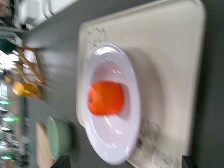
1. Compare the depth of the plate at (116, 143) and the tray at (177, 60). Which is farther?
the plate
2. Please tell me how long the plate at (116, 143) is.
about 229 mm
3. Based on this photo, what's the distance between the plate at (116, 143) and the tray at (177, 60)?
about 196 mm
